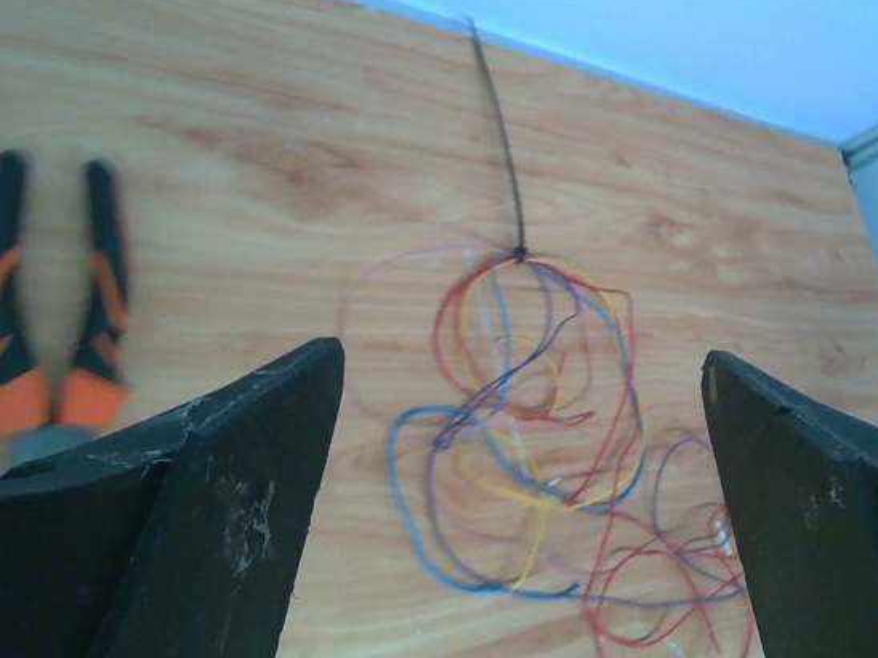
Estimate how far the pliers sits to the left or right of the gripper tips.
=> Left: 205 millimetres
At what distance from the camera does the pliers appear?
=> 263 millimetres
